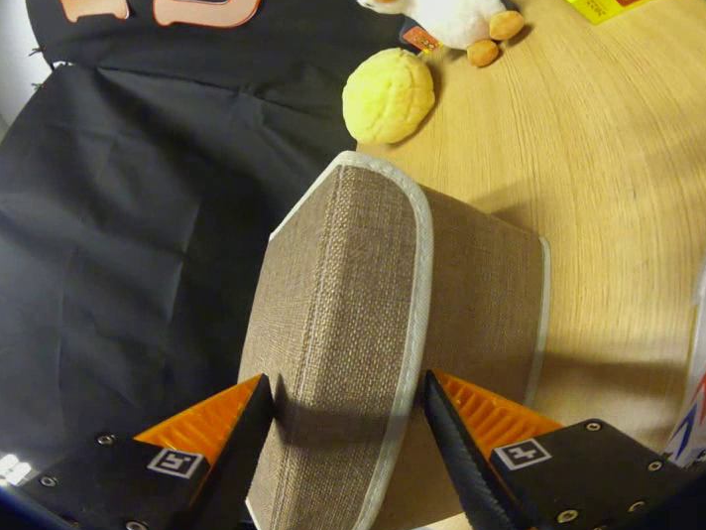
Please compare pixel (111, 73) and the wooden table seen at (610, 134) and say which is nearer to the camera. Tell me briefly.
It's the wooden table seen at (610, 134).
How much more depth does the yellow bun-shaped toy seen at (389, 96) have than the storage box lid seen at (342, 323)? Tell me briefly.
It's 245 mm farther away.
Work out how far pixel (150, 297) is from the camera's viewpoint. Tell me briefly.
811 mm from the camera.
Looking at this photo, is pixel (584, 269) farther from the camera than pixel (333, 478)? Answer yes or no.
Yes.
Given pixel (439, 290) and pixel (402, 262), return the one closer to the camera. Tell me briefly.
Should be pixel (402, 262).
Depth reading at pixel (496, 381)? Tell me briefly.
178 mm.
